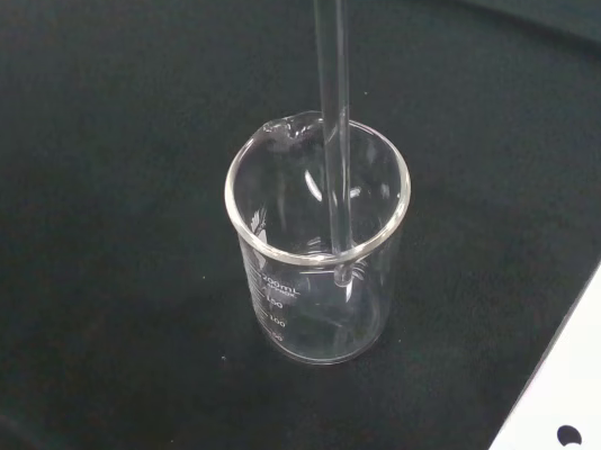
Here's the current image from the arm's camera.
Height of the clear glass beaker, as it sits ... 10.0 cm
